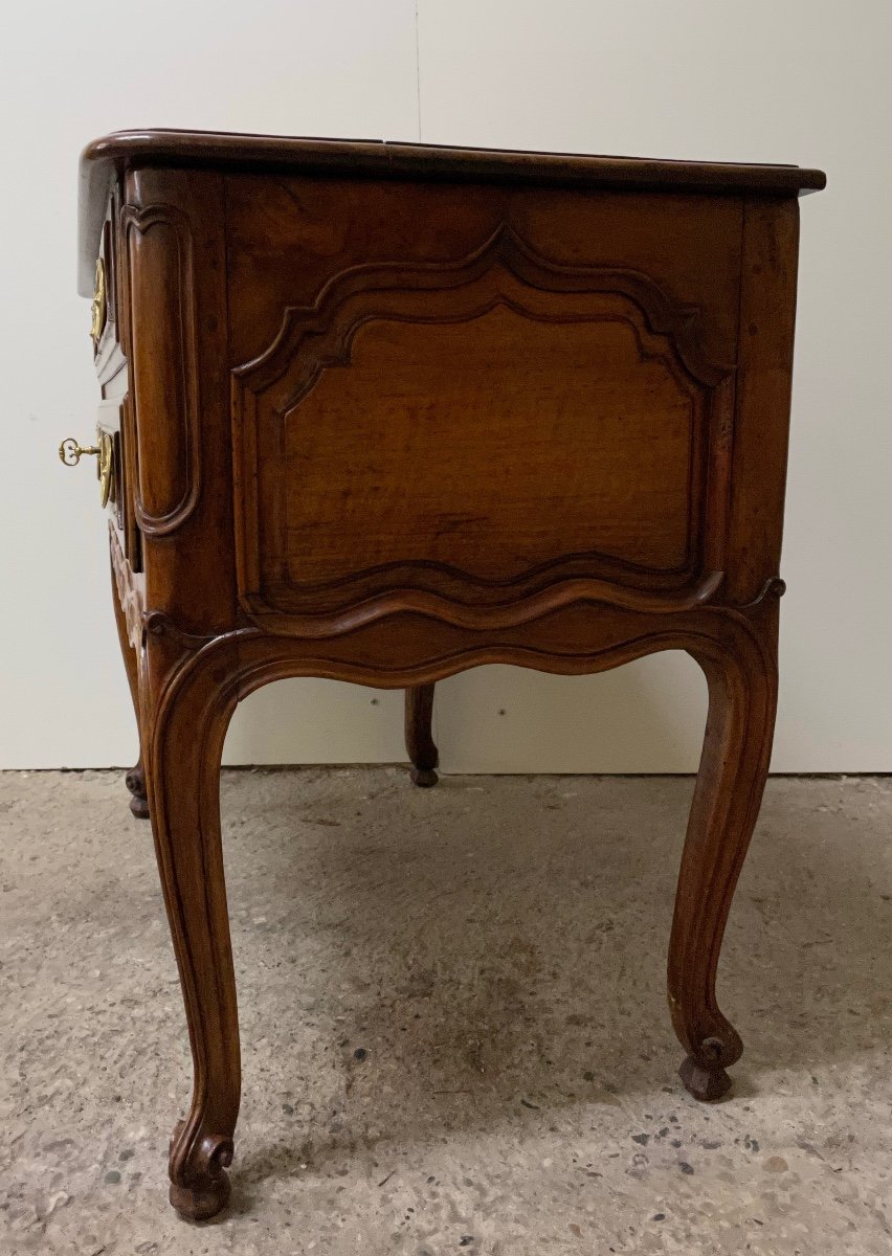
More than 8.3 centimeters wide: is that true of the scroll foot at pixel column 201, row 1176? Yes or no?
no

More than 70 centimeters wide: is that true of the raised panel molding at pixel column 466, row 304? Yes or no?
no

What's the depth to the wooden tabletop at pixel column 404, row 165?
105 centimeters

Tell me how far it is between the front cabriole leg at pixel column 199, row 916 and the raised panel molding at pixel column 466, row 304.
52 centimeters

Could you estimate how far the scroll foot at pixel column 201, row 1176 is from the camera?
113 centimeters

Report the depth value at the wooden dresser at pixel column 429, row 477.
111 centimeters

